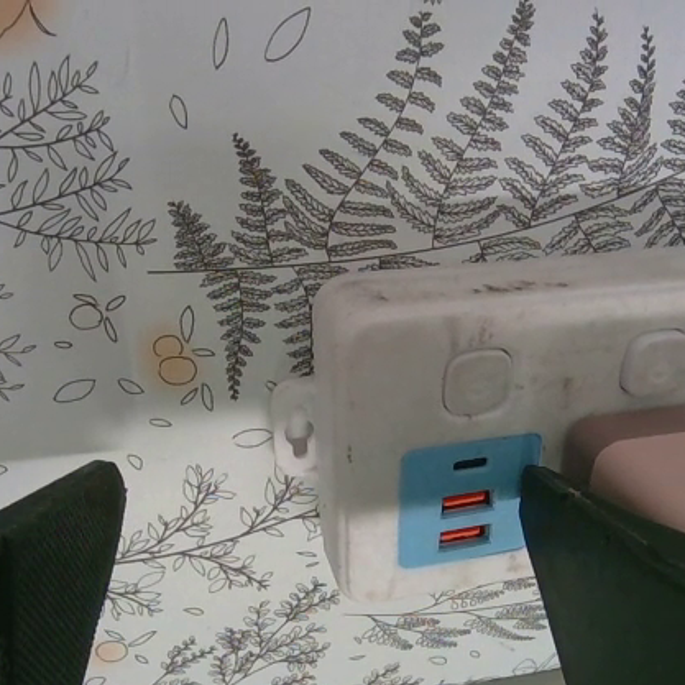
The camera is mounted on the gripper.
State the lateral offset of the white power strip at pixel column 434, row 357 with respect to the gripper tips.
0.9 in to the right
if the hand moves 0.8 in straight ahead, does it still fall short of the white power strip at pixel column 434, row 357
No
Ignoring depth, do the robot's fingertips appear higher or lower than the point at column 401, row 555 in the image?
Higher
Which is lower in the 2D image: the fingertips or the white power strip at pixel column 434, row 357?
The fingertips
